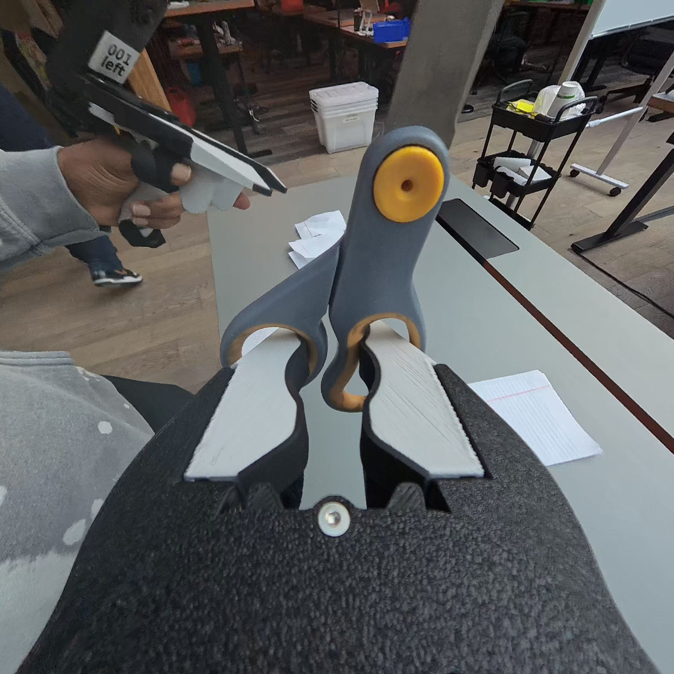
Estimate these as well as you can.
camera to point [218, 352] distance pls
(in mm) Tell me briefly. -> Estimated at 1451 millimeters.
Of point [132, 535] and point [396, 178], is the latter farther from the camera? (yes/no) -> yes
If I'm looking through this camera, how far away is point [142, 369]? (in mm) Tell me briefly. -> Approximately 1422 millimeters.
Range to point [495, 162]? (in mm) Tell me briefly. -> I'd say 1643 millimeters.
Is it the case that point [552, 404] lies farther from the camera than point [599, 324]? (yes/no) -> no
Distance from point [599, 324] to point [495, 162]? (in mm) Tell me briefly. -> Just about 1564 millimeters.
